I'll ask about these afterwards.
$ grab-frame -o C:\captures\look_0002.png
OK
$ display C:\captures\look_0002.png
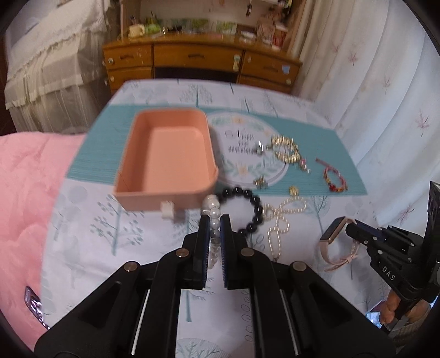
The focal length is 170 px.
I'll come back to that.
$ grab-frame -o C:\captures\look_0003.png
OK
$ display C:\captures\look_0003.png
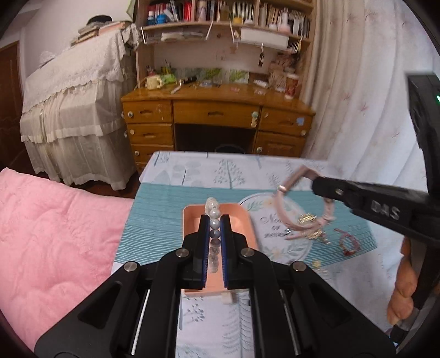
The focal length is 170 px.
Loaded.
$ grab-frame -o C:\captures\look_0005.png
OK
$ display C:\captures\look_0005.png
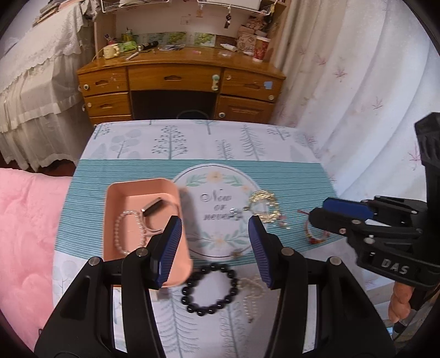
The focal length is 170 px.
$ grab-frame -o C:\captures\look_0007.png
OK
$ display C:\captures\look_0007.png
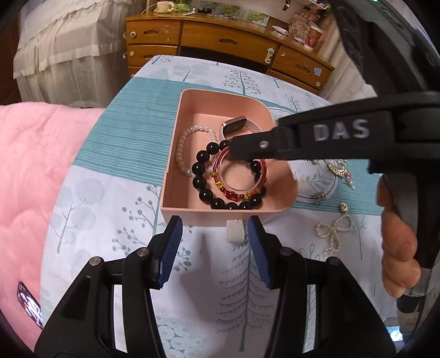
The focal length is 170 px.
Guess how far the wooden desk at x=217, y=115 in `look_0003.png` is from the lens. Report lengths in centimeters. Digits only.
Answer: 92.3
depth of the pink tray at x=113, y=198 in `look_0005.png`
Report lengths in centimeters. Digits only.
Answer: 25.9
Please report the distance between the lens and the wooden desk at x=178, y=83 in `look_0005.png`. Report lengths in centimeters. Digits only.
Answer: 77.1
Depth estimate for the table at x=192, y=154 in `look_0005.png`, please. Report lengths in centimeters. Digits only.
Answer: 38.6
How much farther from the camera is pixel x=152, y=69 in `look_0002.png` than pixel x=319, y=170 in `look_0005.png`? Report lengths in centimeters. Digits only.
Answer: 38.3
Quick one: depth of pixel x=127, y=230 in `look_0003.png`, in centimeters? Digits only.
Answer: 32.9
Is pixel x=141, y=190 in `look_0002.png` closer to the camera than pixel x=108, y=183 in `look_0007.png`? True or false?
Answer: False.
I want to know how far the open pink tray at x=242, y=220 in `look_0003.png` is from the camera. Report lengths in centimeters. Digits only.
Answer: 36.1
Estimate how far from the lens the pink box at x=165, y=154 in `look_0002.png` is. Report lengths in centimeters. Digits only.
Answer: 28.1
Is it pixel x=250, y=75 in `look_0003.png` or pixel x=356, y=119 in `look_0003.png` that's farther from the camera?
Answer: pixel x=250, y=75 in `look_0003.png`
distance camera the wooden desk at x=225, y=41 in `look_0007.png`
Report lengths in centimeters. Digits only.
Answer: 65.9
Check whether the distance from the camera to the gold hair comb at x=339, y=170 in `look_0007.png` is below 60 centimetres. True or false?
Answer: True.
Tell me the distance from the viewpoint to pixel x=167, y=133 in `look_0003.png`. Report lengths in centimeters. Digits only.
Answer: 101.5
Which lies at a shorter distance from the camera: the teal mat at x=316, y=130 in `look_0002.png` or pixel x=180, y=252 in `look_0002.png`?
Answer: pixel x=180, y=252 in `look_0002.png`
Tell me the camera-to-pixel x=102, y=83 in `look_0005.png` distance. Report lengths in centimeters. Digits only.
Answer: 68.0
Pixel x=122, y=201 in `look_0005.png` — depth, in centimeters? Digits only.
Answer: 28.3
